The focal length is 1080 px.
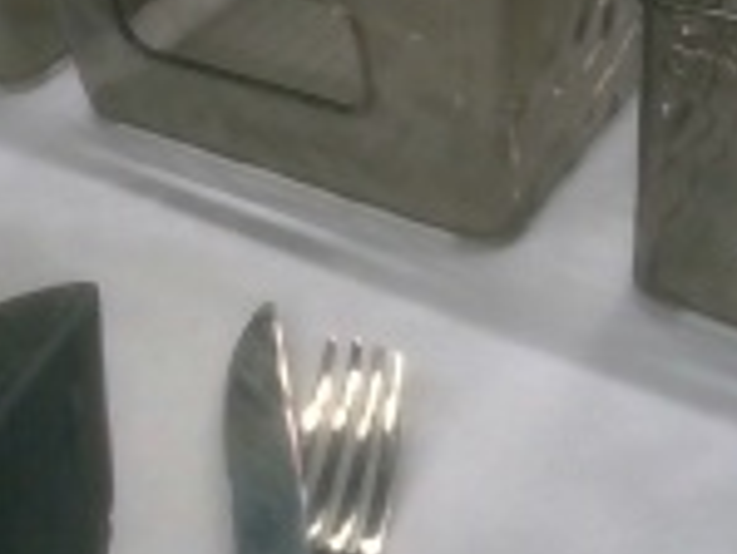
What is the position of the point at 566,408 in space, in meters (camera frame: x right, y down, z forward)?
(0.042, 0.028, 0.229)

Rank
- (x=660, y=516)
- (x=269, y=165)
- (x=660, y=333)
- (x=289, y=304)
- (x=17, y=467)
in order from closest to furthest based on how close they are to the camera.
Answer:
(x=17, y=467) → (x=660, y=516) → (x=660, y=333) → (x=289, y=304) → (x=269, y=165)

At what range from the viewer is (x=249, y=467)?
0.712 feet

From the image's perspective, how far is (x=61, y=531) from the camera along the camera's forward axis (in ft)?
0.284

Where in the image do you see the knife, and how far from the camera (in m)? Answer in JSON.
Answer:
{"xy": [259, 447], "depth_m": 0.221}

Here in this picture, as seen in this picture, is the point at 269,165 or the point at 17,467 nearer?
the point at 17,467

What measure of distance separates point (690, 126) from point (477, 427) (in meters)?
0.076

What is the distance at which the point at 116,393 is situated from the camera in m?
0.249

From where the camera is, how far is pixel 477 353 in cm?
24.3

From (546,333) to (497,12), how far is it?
0.238 ft

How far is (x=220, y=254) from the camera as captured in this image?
11.03 inches

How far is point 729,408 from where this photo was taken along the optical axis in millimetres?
224

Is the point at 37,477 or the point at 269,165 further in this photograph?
the point at 269,165

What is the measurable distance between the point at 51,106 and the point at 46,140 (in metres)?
0.019

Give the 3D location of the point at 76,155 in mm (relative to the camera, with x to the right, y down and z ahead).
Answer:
(-87, -36, 321)

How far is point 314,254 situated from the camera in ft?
0.901

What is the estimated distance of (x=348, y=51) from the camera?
1.118 feet
